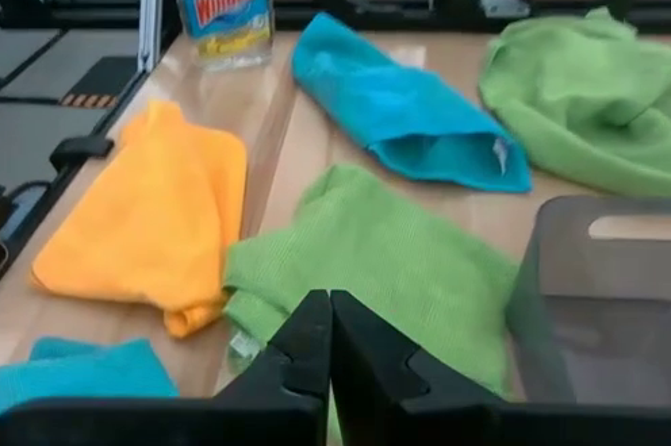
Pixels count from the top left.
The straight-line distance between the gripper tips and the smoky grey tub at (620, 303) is 26.0 centimeters.
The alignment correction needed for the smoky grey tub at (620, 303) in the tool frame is 19.8 centimeters to the right and 8.5 centimeters down.
